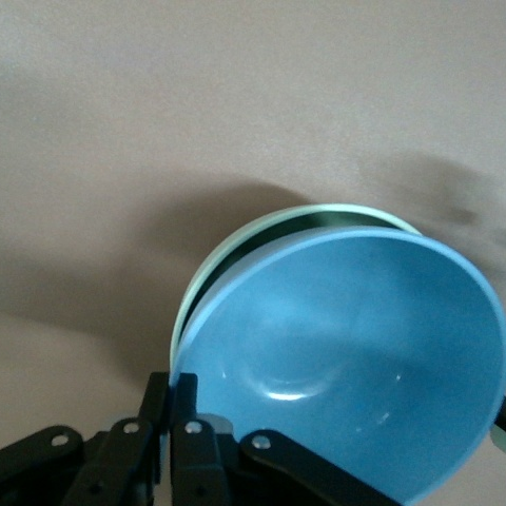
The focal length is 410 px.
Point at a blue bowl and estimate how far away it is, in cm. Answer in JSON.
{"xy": [355, 342], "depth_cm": 19.3}
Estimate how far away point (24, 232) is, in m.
0.200
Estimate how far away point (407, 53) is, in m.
0.199
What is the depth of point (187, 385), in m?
0.149
